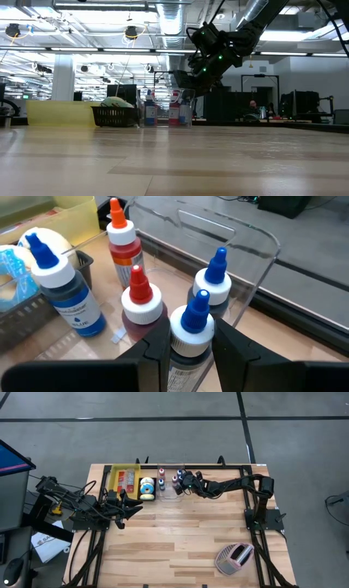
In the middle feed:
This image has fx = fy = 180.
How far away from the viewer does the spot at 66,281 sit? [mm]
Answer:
Looks like 147mm.
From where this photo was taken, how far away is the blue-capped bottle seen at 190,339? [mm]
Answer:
Roughly 93mm from the viewpoint.
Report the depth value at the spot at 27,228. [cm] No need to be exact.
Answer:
Estimated at 24cm.
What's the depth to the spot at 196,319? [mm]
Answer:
Estimated at 90mm.
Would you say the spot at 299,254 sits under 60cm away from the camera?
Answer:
No.
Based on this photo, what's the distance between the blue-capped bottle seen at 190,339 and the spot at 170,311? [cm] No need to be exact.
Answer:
My estimate is 14cm.
